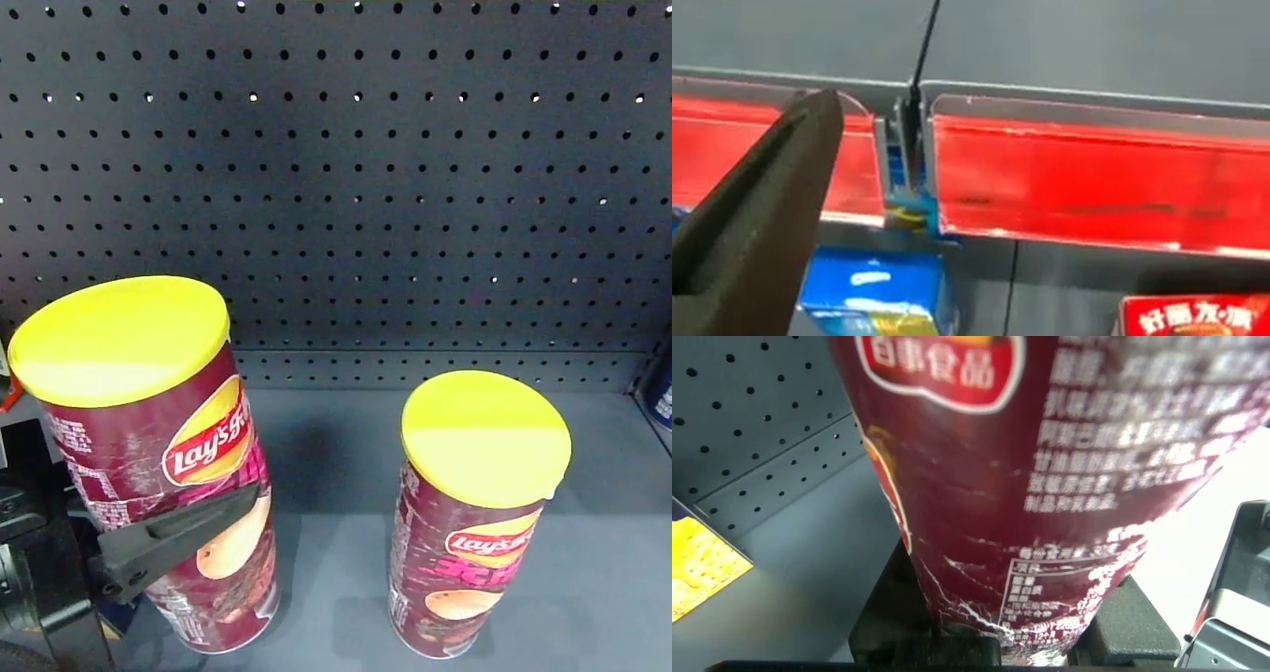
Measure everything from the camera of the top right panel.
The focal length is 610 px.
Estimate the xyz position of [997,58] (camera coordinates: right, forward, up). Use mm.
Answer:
(9, 187, 34)

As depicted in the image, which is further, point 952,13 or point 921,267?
point 921,267

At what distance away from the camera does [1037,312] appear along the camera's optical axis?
569mm

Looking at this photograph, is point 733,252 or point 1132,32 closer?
point 733,252

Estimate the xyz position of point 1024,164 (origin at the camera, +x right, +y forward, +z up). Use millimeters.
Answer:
(16, 180, 1)

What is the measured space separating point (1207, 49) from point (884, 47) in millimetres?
101

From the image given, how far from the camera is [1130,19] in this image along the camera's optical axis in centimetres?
19.0

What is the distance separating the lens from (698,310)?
0.255ft

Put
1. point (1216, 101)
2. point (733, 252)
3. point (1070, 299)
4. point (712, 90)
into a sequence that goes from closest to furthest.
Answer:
1. point (733, 252)
2. point (1216, 101)
3. point (712, 90)
4. point (1070, 299)

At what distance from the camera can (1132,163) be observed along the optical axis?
17.2 cm

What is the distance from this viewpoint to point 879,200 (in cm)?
20.5

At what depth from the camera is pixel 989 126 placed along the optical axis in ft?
0.576

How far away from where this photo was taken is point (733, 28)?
0.206 metres

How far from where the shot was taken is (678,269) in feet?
0.279

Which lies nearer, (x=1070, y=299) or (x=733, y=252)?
(x=733, y=252)

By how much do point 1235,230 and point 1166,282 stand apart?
1.317 ft

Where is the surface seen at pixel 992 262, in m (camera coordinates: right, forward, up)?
(0.022, 0.596, -0.090)

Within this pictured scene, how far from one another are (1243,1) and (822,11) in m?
0.139

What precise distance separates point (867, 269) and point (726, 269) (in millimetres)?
399

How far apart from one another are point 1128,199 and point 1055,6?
0.067m

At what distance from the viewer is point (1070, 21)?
192 mm

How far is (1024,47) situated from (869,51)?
0.160ft

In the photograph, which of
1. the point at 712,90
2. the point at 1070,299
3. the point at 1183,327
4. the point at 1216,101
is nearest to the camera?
the point at 1216,101
